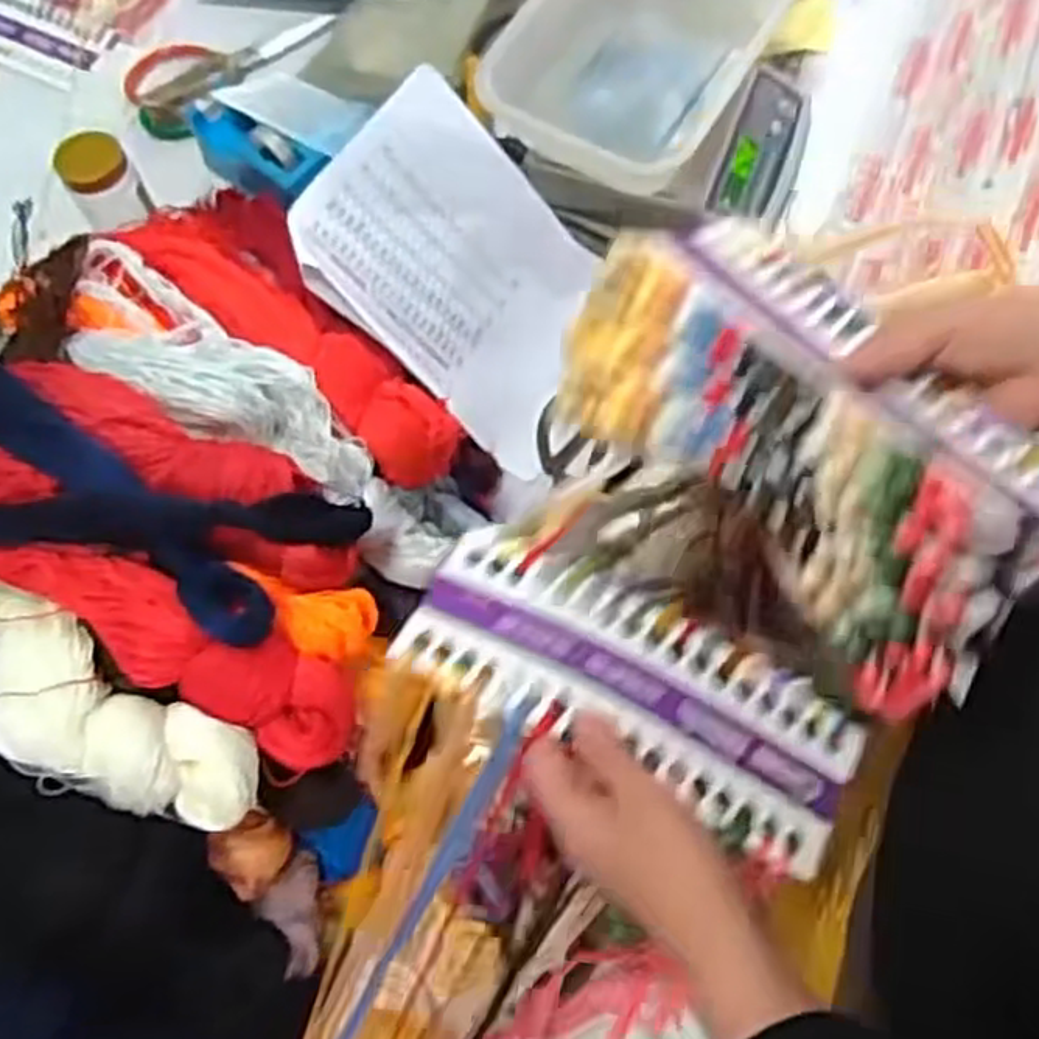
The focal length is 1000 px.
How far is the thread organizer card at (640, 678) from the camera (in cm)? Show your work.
Endpoints: (429, 584), (840, 804)
Physical size ≈ 24.2 cm
Size in the image = √((840 − 429)² + (804 − 584)²) = 466 px
Depth = focal length × physical size ÷ size in the image = 1000 × 24.2 ÷ 466 = 51.9 cm
